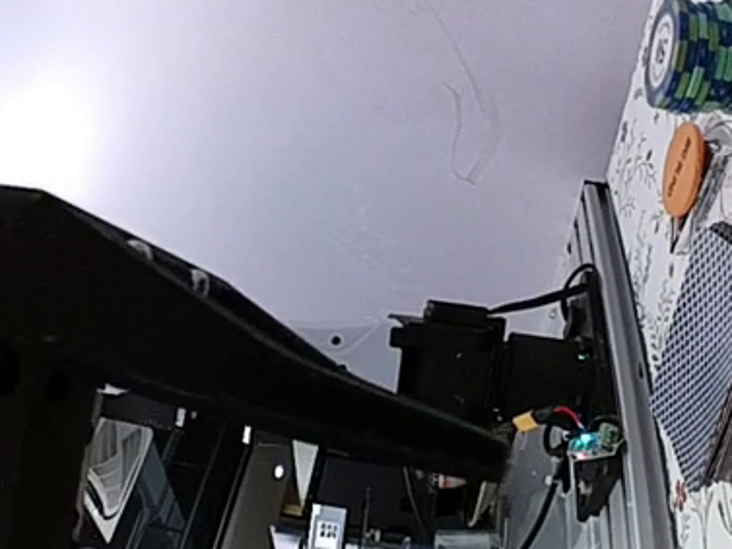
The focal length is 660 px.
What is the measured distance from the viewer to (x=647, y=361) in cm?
35.2

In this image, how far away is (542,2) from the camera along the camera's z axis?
1.653 feet

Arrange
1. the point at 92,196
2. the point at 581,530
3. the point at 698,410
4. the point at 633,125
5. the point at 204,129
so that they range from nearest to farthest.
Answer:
the point at 698,410
the point at 581,530
the point at 633,125
the point at 204,129
the point at 92,196

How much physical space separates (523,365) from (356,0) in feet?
1.091

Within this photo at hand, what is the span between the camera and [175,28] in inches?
22.57

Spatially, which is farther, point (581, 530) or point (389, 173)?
point (389, 173)

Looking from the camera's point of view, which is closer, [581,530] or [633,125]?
[581,530]

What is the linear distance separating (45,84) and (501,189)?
19.10 inches

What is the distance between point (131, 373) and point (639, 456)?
12.58 inches

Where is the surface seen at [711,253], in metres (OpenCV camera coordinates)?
(0.128, -0.010, 0.223)

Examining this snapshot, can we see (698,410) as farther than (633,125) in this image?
No

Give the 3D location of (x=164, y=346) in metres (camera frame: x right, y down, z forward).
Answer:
(-0.027, 0.009, 0.085)

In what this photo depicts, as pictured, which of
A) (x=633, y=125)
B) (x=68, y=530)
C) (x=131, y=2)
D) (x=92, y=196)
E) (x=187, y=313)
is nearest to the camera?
(x=187, y=313)

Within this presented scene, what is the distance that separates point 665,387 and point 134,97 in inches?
22.25

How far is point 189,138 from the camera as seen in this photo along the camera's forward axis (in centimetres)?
64.8

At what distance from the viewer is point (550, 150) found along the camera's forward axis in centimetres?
58.4

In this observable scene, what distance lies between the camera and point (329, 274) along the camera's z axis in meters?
0.723

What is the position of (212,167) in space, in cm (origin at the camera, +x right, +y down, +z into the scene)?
(-15.8, -11.0, 66.4)

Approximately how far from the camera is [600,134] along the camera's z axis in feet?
1.850

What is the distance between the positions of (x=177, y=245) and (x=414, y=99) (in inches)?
12.69

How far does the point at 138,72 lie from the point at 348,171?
232 mm

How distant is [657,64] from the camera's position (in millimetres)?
201

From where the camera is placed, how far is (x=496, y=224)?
2.116 feet
